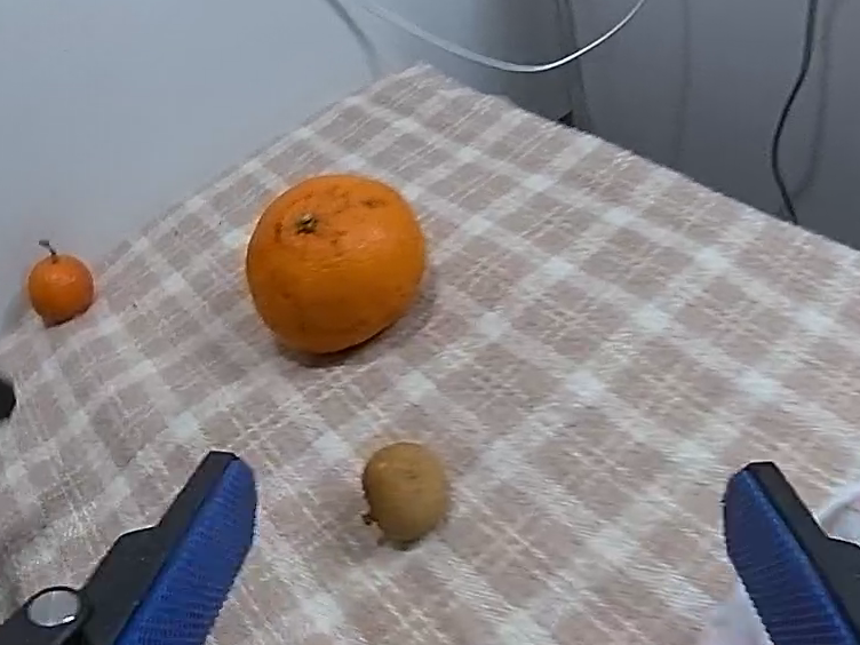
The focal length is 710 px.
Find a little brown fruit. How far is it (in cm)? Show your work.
Pixel: (406, 493)
Endpoints: (383, 447), (427, 535)
Span in the image = √((427 - 383)² + (535 - 447)²) = 98 px
True span ≈ 3.0 cm
Distance = focal length × true span / span in the image = 710 × 3.0 / 98 = 21.7 cm
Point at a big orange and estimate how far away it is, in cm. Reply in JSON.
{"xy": [335, 262], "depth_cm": 24.7}
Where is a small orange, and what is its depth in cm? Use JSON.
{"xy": [61, 287], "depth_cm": 31.4}
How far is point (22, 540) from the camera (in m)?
0.224
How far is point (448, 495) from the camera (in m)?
0.220
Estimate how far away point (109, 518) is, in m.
0.231
